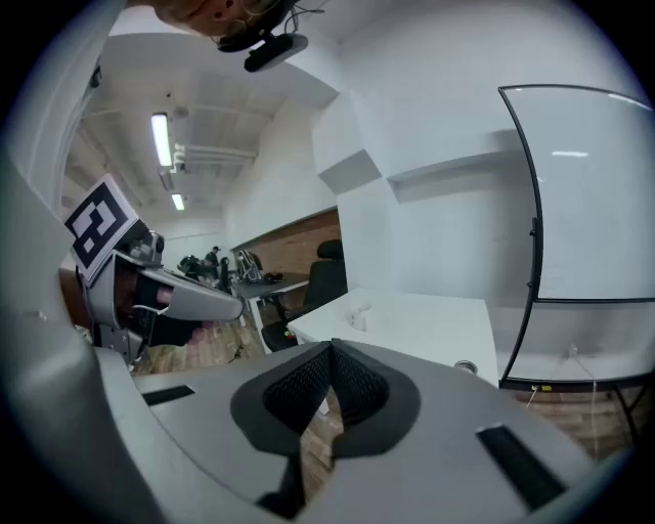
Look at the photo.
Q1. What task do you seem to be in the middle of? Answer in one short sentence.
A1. The gripper is facing a mostly bare white table and isn't holding anything, so no clear task can be made out yet.

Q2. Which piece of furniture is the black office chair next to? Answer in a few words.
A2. Next to the white table

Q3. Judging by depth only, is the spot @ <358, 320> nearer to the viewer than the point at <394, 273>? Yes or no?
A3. Yes.

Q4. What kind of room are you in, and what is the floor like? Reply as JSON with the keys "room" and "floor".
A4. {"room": "office or lab with white walls", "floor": "wood-look"}

